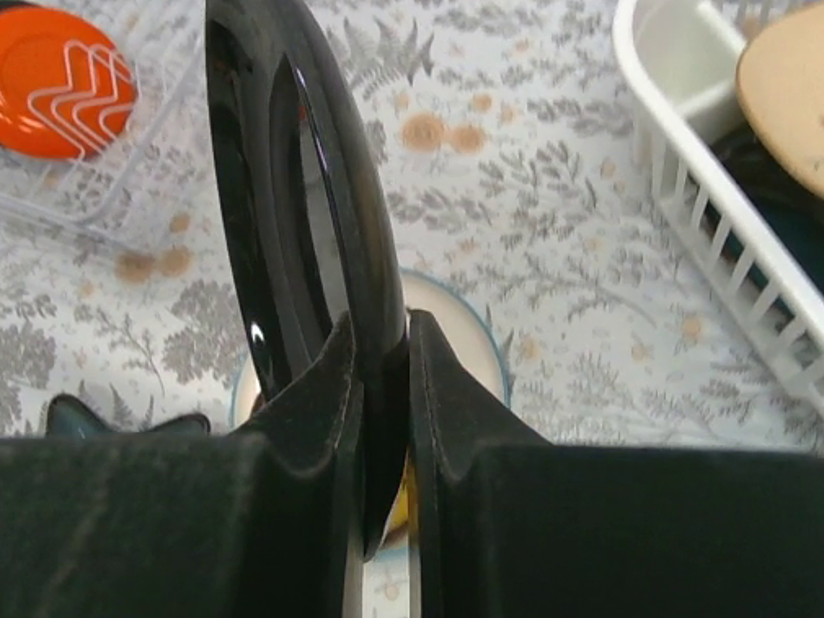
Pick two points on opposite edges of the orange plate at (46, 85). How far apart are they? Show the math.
Physical span ≈ 14.5 cm
Edges: (22, 153), (68, 13)
Span in the image = sqrt((68 - 22)^2 + (153 - 13)^2) = 147 px
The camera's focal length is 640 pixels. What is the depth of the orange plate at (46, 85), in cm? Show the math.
Distance = focal length * physical span / span in the image = 640 * 14.5 / 147 = 63.1 cm
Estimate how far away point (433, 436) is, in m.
0.077
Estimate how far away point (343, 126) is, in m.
0.101
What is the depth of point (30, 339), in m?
0.579
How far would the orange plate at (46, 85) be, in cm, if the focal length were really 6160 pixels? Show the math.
Distance = focal length * physical span / span in the image = 6160 * 14.5 / 147 = 607.6 cm
